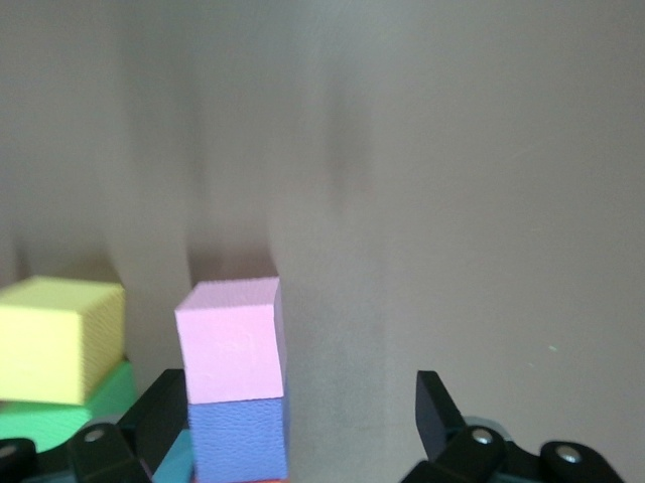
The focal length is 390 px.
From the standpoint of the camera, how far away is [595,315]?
0.32 m

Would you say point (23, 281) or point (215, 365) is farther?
point (23, 281)

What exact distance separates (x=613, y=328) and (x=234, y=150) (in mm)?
334

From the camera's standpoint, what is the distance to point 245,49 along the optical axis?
0.27 m

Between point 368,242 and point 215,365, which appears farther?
point 368,242

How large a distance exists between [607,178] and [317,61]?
0.24 metres

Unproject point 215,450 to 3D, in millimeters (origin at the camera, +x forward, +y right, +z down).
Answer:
(238, -68, 126)

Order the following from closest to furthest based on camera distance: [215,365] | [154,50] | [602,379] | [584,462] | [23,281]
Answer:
[584,462], [215,365], [154,50], [23,281], [602,379]

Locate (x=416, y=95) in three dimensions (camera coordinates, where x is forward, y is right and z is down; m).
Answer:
(0.278, 0.065, -0.108)

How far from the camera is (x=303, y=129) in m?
0.28

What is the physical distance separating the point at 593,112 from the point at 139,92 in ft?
1.07

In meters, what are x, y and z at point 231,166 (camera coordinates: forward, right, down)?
(0.280, -0.068, -0.057)

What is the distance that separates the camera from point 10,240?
11.03 inches

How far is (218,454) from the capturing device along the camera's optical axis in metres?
0.24

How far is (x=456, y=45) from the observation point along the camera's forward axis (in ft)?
0.90

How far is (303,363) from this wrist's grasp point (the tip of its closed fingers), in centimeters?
14.9

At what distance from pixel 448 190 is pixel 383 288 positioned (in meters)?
0.09

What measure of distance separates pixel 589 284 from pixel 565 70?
165mm

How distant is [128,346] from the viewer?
300 mm

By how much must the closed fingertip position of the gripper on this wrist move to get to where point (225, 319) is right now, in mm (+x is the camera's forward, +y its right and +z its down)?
(61, -48, -20)

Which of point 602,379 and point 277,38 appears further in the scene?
point 602,379

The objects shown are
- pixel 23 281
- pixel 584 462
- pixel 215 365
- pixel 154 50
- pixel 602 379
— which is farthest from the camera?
pixel 602 379

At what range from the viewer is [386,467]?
13.01 inches

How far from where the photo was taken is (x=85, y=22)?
25.7 centimetres

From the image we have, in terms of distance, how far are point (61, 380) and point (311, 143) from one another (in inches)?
8.73

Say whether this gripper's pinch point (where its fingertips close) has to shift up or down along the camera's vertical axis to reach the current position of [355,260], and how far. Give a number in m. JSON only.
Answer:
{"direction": "up", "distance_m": 0.051}

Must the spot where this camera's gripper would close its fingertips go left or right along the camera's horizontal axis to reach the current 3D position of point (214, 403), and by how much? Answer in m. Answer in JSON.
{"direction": "left", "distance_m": 0.057}
